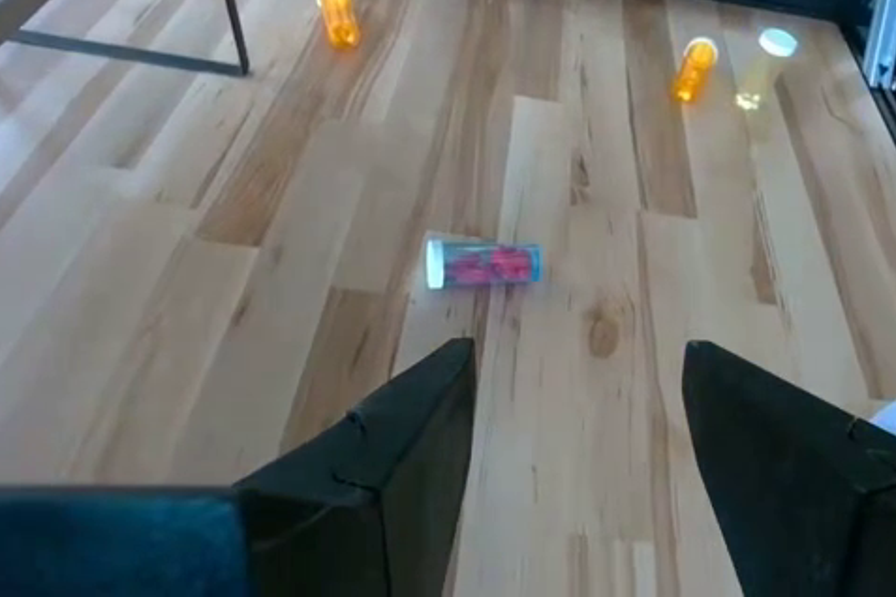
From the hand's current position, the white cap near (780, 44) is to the right.
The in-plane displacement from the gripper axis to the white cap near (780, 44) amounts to 17 centimeters to the right and 6 centimeters up.
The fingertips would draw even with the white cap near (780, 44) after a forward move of 39 centimeters.
